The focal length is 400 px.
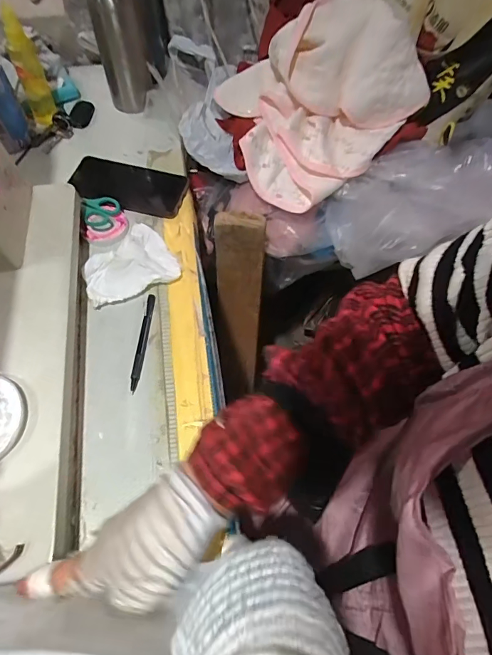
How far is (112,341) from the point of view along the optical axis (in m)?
0.474

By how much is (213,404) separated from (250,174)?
39.5 centimetres

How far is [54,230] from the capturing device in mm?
480

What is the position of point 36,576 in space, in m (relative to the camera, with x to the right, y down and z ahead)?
(-0.157, 0.187, 0.303)

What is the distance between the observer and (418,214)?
611mm

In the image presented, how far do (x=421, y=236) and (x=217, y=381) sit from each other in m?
0.374

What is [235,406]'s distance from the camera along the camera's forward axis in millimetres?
309

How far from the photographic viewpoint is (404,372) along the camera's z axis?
0.301 m

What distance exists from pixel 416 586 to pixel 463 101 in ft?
2.419

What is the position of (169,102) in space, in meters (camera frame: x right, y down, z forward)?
(-0.125, -0.366, 0.646)

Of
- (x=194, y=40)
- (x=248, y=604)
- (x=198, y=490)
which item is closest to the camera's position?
(x=248, y=604)

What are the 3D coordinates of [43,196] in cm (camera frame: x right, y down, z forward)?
(-26.4, -17.0, 51.7)

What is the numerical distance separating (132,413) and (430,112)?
682 millimetres

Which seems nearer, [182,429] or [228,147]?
[182,429]

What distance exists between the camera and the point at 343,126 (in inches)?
26.76

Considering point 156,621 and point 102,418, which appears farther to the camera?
point 102,418

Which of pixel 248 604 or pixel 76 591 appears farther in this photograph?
pixel 76 591

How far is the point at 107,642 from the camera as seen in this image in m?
0.282

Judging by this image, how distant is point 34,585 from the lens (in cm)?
30.0

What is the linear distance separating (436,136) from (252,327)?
47.3 cm

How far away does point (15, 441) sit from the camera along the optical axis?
37.0cm

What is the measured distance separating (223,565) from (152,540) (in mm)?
67

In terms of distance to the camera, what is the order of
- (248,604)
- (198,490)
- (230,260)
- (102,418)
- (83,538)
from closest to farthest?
(248,604), (198,490), (83,538), (102,418), (230,260)
